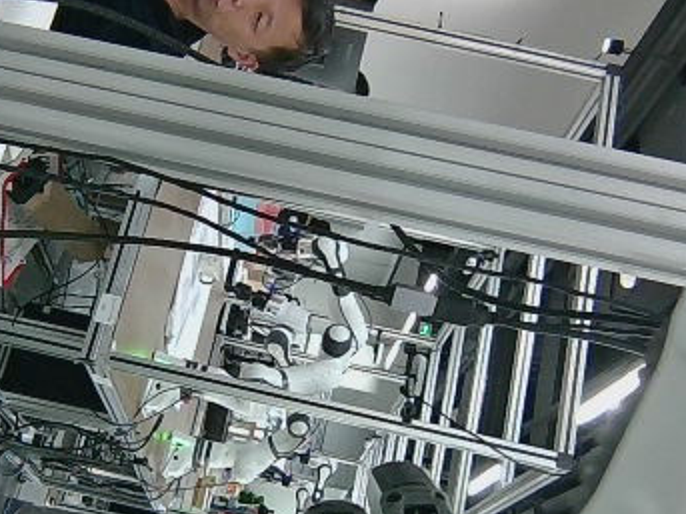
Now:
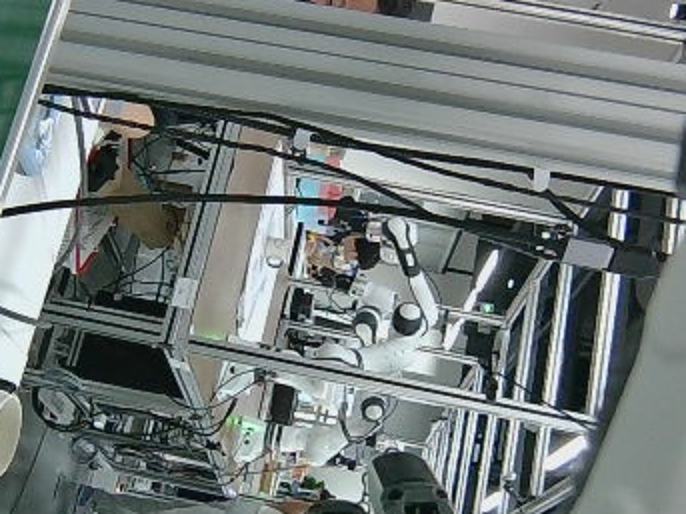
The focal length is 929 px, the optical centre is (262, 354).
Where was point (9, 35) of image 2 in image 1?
out of view
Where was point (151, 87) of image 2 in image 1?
out of view
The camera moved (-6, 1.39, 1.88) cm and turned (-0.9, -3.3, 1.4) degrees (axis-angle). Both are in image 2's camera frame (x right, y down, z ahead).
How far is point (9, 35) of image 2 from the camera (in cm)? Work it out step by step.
Match in image 1: out of view, so can't triangulate
Depth by eye ≈ 31.0 cm
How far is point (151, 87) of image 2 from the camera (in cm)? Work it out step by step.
Match in image 1: out of view, so can't triangulate
Depth by eye ≈ 49.9 cm
